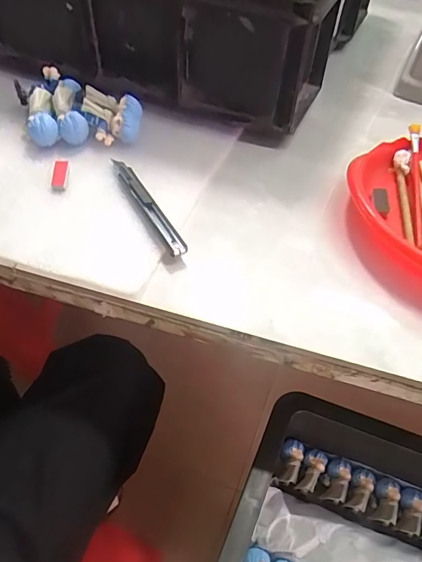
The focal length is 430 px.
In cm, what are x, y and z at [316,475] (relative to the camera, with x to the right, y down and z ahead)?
(11.5, 21.4, 43.1)

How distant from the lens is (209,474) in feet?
2.45

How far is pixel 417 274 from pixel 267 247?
0.393ft

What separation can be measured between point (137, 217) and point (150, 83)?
18.3 cm

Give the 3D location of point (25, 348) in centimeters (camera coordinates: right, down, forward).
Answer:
(-45.4, 17.7, 104.4)

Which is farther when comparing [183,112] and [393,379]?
[183,112]

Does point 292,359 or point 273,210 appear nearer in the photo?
point 292,359

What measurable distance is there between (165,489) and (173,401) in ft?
0.54

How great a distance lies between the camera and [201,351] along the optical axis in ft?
2.56

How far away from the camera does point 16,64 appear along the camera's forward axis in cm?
54.8

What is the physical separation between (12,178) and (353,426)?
402mm

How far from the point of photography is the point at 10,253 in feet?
1.11

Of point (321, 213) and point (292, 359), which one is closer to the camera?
point (292, 359)

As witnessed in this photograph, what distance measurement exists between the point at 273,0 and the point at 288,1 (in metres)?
0.01

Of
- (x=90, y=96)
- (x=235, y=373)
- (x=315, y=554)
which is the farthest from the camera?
(x=235, y=373)

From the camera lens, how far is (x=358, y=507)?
0.41m

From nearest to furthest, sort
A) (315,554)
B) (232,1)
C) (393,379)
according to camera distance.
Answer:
(393,379), (315,554), (232,1)

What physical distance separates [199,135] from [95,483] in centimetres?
37.5

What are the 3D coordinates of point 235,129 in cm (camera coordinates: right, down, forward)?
(2.7, -14.8, 48.2)

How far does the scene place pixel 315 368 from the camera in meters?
0.31

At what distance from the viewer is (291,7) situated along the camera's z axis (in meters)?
0.38

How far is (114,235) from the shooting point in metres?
0.36

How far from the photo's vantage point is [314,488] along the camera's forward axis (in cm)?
43.1
